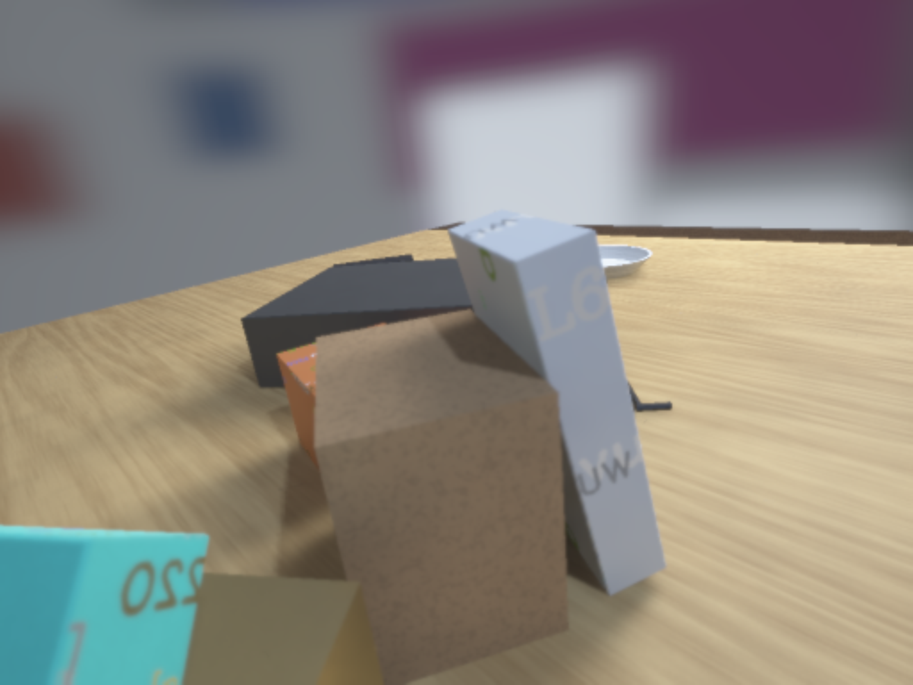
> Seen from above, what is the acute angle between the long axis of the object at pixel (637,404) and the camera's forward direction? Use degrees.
6 deg.
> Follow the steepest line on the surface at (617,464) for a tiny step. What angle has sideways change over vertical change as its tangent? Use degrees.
0 deg.
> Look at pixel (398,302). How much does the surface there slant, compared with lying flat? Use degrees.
2 deg.
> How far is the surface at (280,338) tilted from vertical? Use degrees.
0 deg.
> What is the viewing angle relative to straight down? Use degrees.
69 deg.
